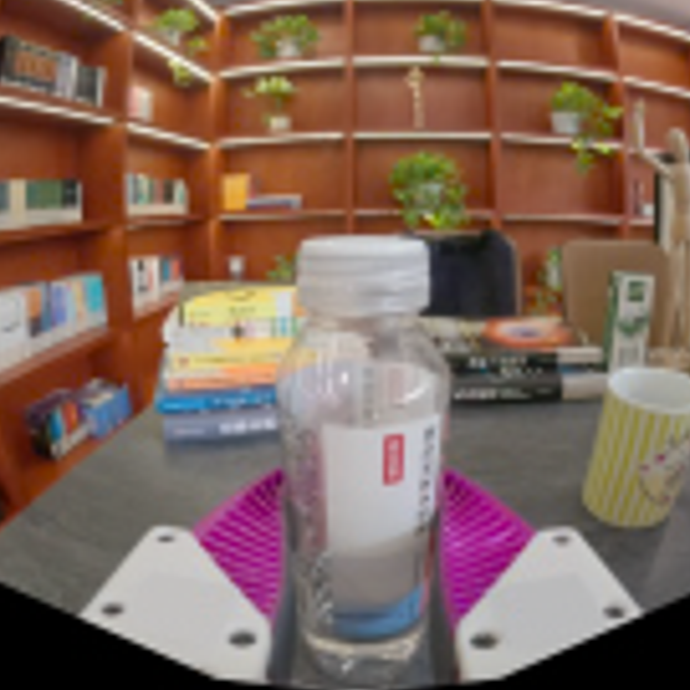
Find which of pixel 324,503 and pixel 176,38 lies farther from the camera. pixel 176,38
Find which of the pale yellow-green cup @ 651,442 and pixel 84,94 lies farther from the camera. pixel 84,94
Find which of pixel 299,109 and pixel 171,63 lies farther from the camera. pixel 299,109
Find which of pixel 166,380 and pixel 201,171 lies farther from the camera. pixel 201,171
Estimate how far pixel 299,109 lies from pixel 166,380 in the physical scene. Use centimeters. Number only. 245
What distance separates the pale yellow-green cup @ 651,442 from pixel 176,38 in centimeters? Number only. 260
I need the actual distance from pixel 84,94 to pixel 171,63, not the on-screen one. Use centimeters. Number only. 71
